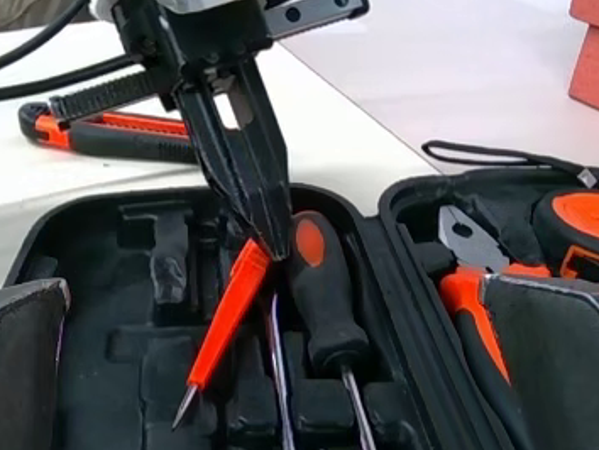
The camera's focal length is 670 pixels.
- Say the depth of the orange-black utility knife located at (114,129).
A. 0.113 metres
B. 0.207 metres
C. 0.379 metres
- C. 0.379 metres
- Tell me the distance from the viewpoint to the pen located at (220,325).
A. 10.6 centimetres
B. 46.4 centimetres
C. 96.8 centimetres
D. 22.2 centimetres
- D. 22.2 centimetres
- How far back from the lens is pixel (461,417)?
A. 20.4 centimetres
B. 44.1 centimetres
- A. 20.4 centimetres
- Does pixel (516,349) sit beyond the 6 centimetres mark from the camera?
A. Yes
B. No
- A. Yes
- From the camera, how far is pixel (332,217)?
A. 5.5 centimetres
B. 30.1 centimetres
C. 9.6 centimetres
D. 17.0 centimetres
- B. 30.1 centimetres
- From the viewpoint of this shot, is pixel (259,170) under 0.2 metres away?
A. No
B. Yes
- A. No
